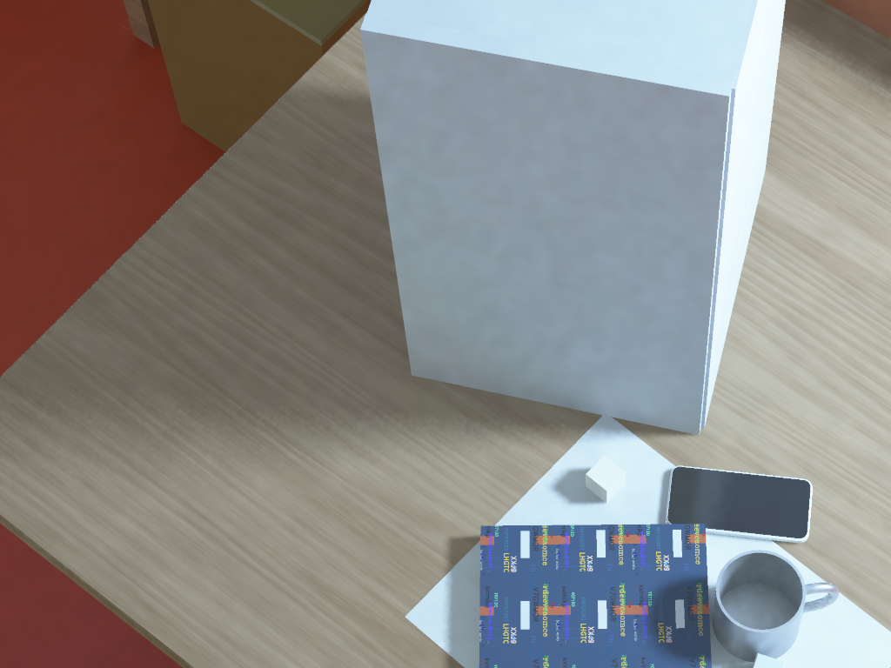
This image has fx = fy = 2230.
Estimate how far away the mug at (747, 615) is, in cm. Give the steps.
Physical size ≈ 10.8 cm
Endpoints: (721, 644), (795, 566)
Size in the image = √((795 − 721)² + (644 − 566)²) = 108 px
Depth = focal length × physical size / size in the image = 2230 × 10.8 / 108 = 223.0 cm
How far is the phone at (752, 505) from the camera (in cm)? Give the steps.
Physical size ≈ 14.6 cm
Endpoints: (667, 496), (810, 512)
Size in the image = √((810 − 667)² + (512 − 496)²) = 144 px
Depth = focal length × physical size / size in the image = 2230 × 14.6 / 144 = 226.1 cm
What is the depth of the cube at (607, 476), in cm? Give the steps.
Physical size ≈ 3.6 cm
Endpoints: (593, 492), (617, 466)
Size in the image = √((617 − 593)² + (492 − 466)²) = 35 px
Depth = focal length × physical size / size in the image = 2230 × 3.6 / 35 = 229.4 cm
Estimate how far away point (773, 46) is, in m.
2.202
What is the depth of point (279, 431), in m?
2.372
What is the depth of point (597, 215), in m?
2.023
